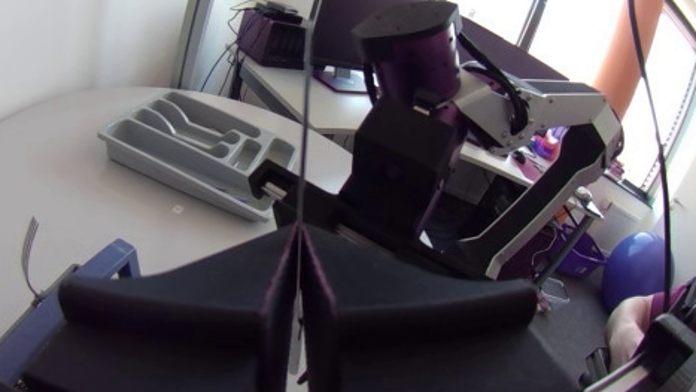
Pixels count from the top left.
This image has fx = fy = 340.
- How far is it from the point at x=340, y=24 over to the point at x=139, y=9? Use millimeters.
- 736mm.
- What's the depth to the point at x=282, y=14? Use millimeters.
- 1238mm.
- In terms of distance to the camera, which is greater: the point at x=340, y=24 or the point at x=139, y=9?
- The point at x=340, y=24.
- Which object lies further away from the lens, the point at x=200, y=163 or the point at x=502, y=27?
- The point at x=502, y=27.
